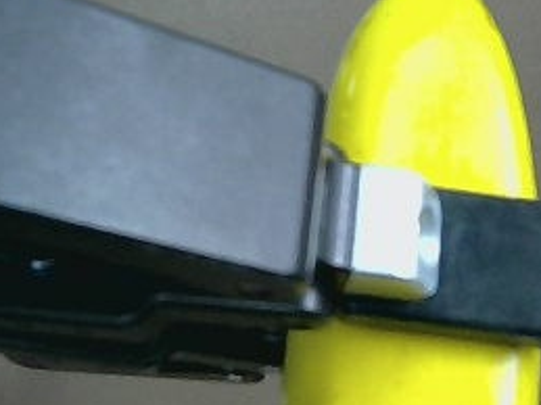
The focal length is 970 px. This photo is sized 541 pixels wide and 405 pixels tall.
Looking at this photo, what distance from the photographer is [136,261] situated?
0.371ft

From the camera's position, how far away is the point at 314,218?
0.377 feet

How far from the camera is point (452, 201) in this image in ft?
0.460

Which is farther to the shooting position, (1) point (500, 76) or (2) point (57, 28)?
(1) point (500, 76)

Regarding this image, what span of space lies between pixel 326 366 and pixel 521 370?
0.029 metres

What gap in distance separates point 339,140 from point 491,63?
29mm

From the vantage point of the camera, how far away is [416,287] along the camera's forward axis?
132 mm

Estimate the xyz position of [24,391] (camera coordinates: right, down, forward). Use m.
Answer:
(-0.137, 0.105, 0.543)

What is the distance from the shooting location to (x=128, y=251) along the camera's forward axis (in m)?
0.110

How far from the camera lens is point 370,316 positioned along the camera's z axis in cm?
13.6

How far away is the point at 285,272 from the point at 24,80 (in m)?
0.038

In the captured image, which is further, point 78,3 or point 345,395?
point 345,395

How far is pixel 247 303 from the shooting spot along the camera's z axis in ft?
0.420

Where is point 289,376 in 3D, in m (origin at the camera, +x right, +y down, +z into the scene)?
(0.003, 0.027, 0.152)

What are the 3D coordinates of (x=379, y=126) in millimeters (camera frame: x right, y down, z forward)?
(17, -12, 152)

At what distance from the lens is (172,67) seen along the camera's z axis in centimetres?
10.8

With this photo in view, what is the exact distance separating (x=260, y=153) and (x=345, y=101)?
48mm

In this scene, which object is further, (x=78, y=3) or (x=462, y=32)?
(x=462, y=32)

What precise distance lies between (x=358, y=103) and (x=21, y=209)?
67 mm

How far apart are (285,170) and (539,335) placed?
1.98 inches

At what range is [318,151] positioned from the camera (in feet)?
0.381
